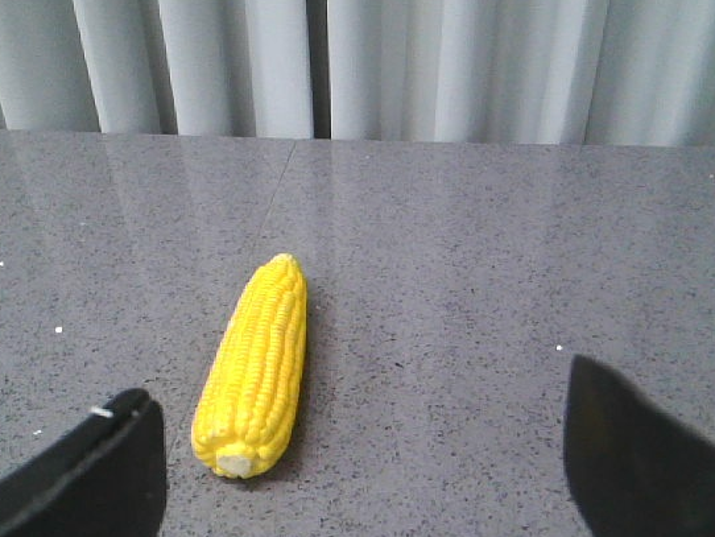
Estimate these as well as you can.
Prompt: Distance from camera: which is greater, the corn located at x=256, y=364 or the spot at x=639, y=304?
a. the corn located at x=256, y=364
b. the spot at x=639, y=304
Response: b

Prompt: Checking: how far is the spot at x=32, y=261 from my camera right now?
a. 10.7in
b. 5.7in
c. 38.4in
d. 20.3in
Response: d

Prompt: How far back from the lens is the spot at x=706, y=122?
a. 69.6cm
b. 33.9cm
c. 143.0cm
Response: a

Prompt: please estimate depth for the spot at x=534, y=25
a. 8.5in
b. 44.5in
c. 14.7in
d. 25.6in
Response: d

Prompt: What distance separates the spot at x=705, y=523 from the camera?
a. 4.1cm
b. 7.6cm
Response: b

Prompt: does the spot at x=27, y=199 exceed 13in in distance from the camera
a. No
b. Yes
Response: b

